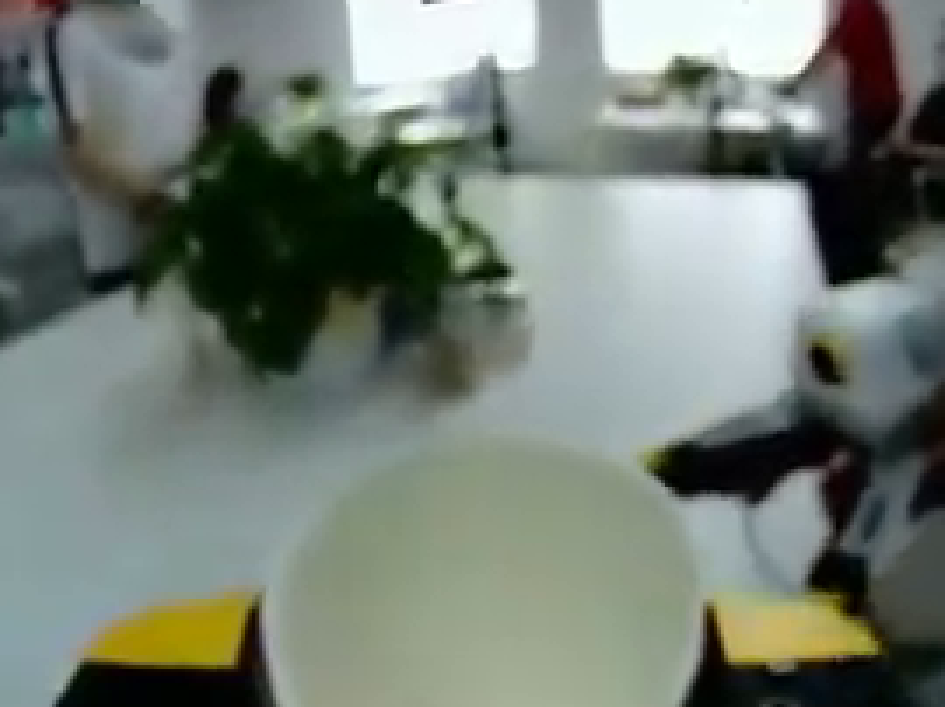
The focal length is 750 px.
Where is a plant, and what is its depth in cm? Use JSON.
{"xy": [295, 225], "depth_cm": 72.5}
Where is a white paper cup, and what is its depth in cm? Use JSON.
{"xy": [481, 631], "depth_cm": 12.0}
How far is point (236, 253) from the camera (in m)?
0.746
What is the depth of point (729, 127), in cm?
298.5
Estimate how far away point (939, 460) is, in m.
0.304
